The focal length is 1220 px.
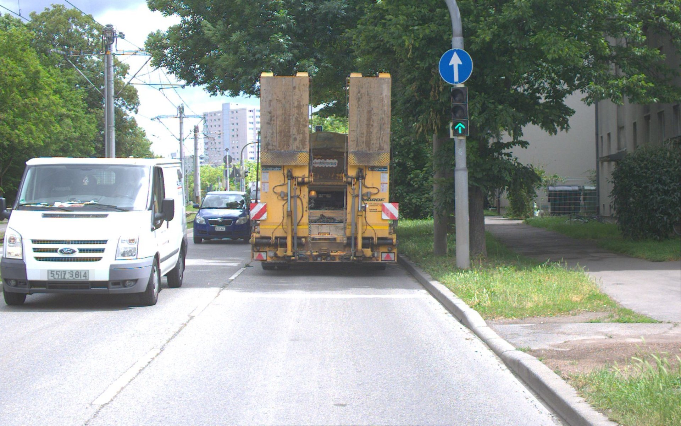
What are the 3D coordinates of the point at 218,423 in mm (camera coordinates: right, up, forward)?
(-799, -1422, 8113)

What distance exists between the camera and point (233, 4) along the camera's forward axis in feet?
95.1

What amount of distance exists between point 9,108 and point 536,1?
164ft

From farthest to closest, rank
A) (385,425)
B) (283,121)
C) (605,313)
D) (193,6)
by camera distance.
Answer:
(193,6), (283,121), (605,313), (385,425)

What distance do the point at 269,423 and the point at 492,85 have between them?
1433 cm

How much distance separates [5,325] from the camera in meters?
13.6

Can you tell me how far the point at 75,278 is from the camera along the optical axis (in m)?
15.4

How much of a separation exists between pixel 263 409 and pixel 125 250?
7.17 m

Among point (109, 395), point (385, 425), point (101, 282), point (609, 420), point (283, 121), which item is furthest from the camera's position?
point (283, 121)

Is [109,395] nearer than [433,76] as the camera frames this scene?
Yes

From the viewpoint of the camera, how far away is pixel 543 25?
19585 millimetres

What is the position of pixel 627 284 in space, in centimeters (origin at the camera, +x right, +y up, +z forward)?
(438, -114, 1840)

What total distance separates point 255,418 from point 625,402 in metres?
2.46

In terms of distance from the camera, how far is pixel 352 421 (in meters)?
8.12

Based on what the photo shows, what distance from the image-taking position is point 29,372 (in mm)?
10172

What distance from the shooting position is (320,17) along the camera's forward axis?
2846 centimetres

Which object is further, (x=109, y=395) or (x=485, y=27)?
(x=485, y=27)

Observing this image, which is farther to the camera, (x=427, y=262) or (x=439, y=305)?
(x=427, y=262)

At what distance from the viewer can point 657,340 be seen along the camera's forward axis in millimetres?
11757

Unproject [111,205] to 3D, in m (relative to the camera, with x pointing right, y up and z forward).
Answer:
(-2.98, 0.05, 16.00)

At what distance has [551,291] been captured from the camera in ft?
51.7

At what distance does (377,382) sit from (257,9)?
18.6 meters

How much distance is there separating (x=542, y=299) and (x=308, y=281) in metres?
5.51
